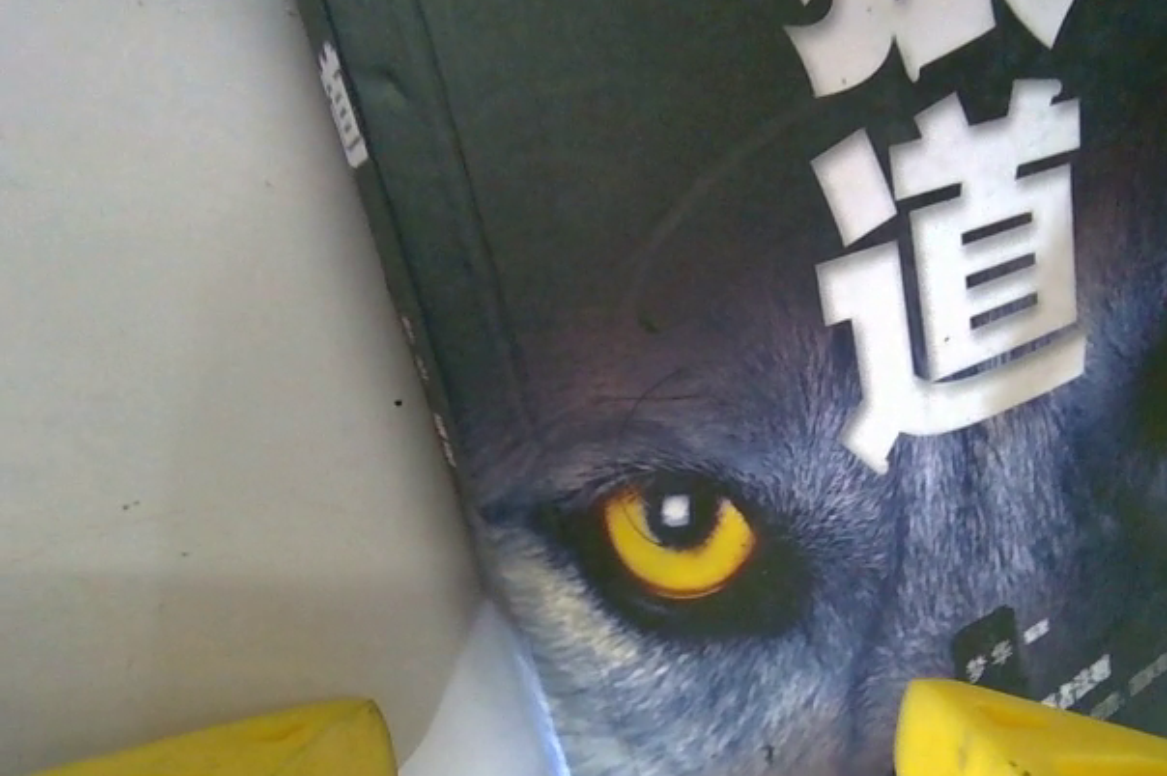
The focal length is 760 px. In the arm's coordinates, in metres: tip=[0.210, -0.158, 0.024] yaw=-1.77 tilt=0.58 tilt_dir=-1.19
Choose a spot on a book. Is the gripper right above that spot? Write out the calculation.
Book: pixel (814, 292)
Where the gripper would land: (632, 719)
Gap right in the picture ≈ 0.022 m
Gap up in the picture ≈ 0.051 m
Picture right, in the arm's axes = (cos(yaw), sin(yaw)) = (cos(-1.77), sin(-1.77)) = (-0.198, -0.980)
Picture up, in the arm's axes = (-sin(yaw), cos(yaw)) = (0.980, -0.198)
Move = gap right × picture right + gap up × picture up = 0.022 × (-0.198, -0.980) + 0.051 × (0.980, -0.198) = (0.046, -0.032) m
Target = tip + move = (0.210, -0.158) + (0.046, -0.032) = (0.256, -0.190) m
Distance to move = √(0.046² + (-0.032)²) = 0.056 m
Lined up (within 0.02 m)? 0.056 ≥ 0.02, so no
